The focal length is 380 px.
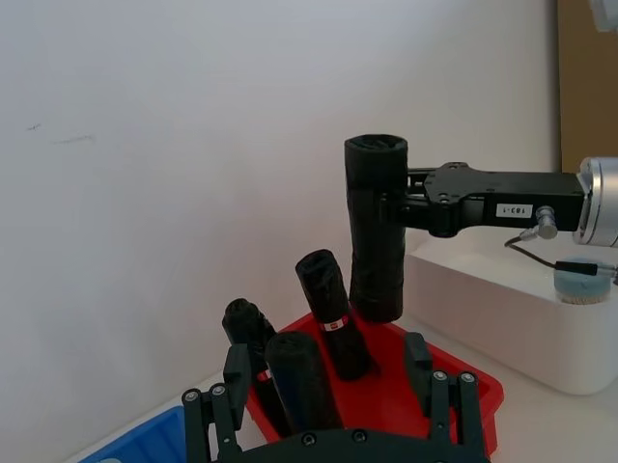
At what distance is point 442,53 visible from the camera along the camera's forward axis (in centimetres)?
63.6

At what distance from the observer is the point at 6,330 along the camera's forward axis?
40.2 centimetres

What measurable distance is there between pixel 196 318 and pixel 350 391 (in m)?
0.219

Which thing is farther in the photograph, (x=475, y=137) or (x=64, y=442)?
(x=475, y=137)

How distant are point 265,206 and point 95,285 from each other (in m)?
0.229

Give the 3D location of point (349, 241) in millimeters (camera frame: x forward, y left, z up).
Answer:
(607, -61, -24)

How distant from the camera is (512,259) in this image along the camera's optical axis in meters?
0.560

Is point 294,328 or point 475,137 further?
point 475,137

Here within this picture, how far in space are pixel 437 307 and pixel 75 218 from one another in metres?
0.429

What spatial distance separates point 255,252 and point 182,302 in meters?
0.115

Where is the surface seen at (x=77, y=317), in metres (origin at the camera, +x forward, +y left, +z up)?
(0.434, 0.268, -0.105)

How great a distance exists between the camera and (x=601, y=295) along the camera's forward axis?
369 millimetres

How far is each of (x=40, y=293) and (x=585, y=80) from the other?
37.24 inches

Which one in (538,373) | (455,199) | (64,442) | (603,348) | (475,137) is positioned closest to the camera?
(455,199)

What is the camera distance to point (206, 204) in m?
0.488

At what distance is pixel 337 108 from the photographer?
55.7cm

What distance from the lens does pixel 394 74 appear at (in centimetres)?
59.6

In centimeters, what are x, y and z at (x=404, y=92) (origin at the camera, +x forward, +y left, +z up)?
(61.0, -15.0, 21.6)

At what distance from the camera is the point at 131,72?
424 mm

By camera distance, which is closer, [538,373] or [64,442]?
[538,373]

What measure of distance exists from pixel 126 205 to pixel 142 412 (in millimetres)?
269

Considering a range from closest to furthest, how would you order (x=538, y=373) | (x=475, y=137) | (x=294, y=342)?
(x=294, y=342), (x=538, y=373), (x=475, y=137)

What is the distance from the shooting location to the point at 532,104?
774mm
